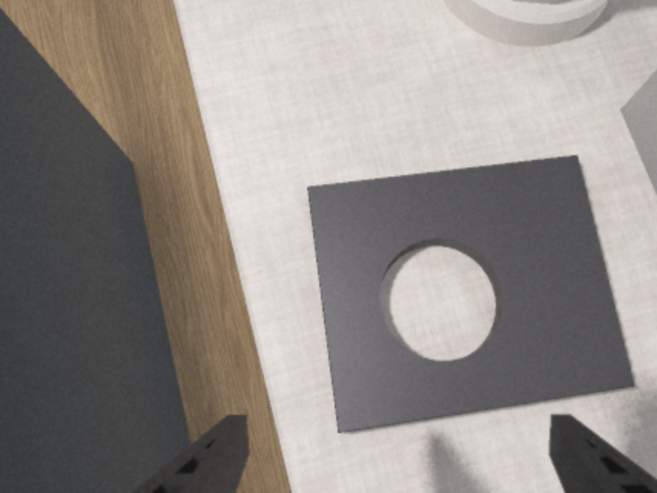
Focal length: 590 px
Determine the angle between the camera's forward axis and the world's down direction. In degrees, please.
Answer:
16
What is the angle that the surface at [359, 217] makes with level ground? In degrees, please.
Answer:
0
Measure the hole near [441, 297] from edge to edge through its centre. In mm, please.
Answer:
49
